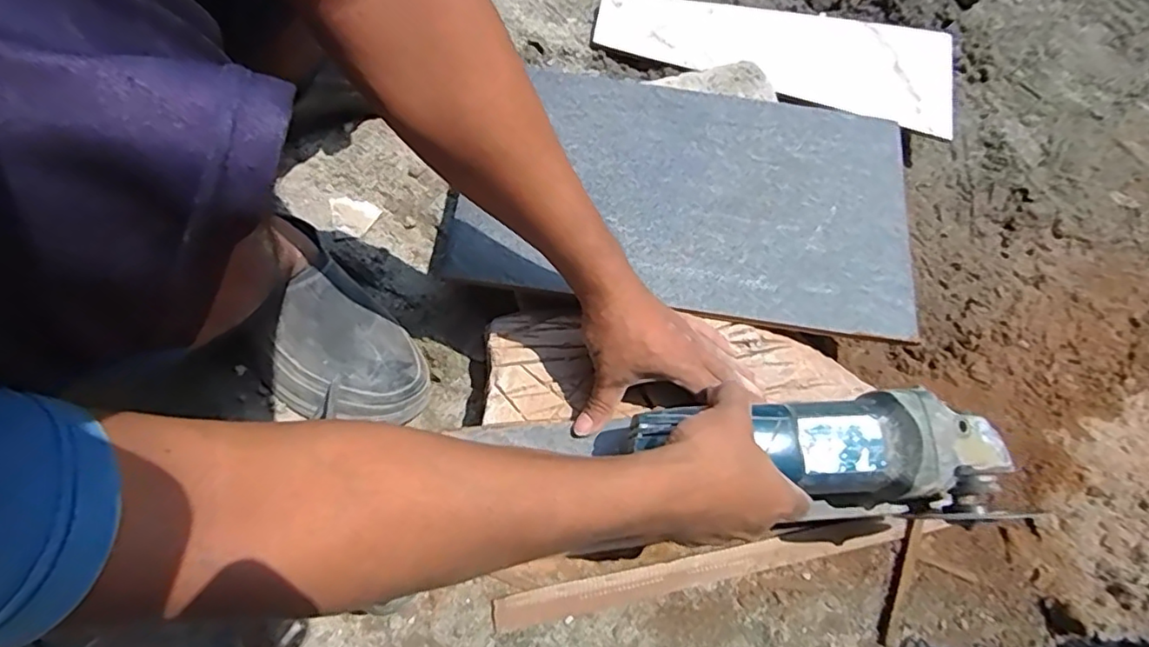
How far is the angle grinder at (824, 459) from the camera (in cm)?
42.1
